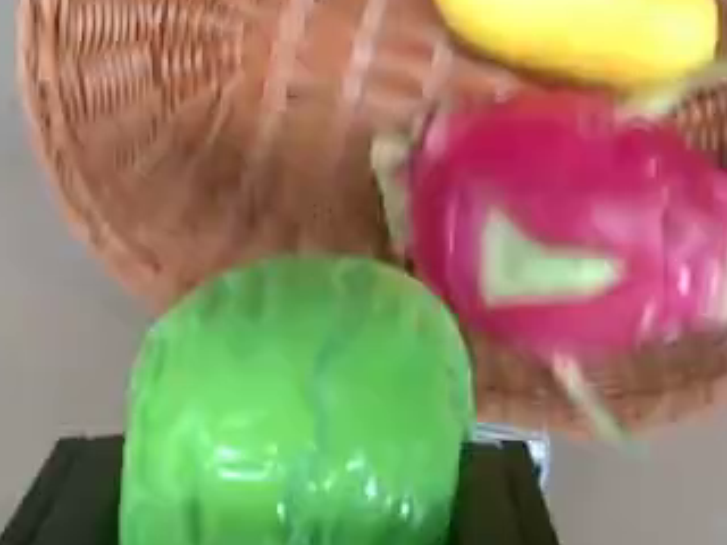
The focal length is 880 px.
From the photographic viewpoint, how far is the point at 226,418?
0.368 feet

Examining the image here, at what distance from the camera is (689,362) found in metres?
0.367

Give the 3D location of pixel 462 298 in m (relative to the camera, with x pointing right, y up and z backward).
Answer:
(0.034, -0.009, -0.308)

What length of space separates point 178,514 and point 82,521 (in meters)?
0.014

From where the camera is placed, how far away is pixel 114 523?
4.68 inches

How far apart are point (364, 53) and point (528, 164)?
0.114 meters

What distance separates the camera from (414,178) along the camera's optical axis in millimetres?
319

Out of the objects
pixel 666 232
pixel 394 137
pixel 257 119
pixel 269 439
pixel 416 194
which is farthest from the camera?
pixel 257 119

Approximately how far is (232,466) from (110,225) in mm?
246

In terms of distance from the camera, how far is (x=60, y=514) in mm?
117

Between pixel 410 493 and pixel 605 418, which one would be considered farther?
pixel 605 418

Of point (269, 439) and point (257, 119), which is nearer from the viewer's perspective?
point (269, 439)

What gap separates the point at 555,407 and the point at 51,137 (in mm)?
222

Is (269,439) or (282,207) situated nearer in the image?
(269,439)

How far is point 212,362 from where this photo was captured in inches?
4.66

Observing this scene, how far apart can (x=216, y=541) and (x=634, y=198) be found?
209 millimetres

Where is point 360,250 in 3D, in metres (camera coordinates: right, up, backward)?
(-0.002, 0.010, -0.394)

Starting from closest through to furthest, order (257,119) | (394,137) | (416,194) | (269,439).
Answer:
(269,439)
(416,194)
(394,137)
(257,119)

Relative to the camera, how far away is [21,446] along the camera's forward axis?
1.392 feet

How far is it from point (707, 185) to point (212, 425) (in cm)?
23.4

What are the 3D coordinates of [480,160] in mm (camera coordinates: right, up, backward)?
(40, 39, -298)

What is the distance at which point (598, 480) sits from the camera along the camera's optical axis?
43.7cm

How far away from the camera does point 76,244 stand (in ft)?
1.320
